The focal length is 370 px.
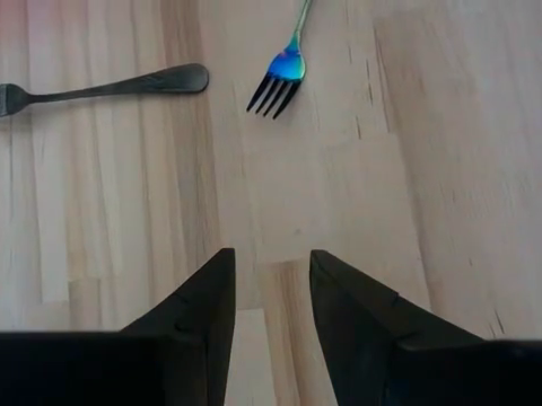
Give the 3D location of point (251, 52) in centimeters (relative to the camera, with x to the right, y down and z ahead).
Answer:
(-1.3, -10.0, 24.2)

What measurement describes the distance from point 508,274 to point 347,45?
0.159 meters

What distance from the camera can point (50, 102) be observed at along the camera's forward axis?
267mm

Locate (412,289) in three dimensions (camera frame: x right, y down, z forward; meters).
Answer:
(0.078, 0.048, 0.206)

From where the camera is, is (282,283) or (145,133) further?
(145,133)

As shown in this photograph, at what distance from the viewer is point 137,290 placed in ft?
0.780

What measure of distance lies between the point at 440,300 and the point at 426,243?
0.032 meters

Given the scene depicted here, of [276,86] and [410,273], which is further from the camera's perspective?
[276,86]

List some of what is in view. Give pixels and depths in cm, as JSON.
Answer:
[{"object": "blue-teal fork", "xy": [279, 78], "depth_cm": 23.1}, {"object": "grey fork", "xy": [88, 93], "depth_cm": 25.9}]

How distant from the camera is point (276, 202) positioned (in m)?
0.227

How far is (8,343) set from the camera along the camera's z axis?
3.3 cm

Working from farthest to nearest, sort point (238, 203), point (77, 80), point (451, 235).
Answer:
point (77, 80)
point (238, 203)
point (451, 235)

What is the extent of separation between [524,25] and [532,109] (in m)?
0.049

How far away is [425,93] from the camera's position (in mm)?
217

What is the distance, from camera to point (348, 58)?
9.00 inches

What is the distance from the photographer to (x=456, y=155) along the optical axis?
8.28 inches

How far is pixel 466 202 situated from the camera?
207 mm

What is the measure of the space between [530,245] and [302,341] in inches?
5.21
